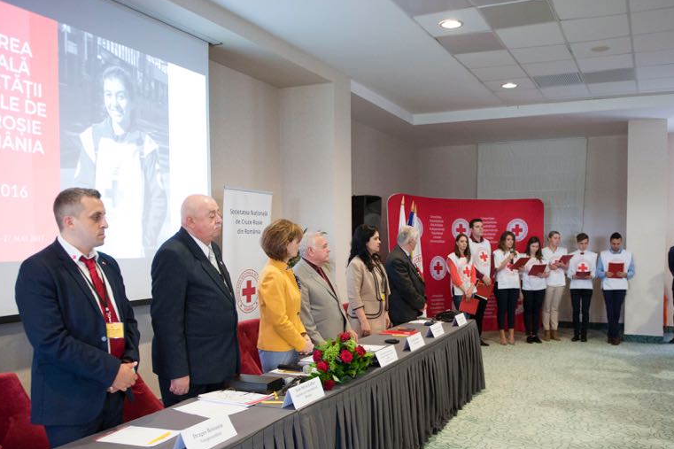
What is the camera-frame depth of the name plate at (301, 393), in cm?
230.3
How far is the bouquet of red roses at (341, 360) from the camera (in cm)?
261.9
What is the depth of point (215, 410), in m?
2.215
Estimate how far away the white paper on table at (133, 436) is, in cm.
189.6
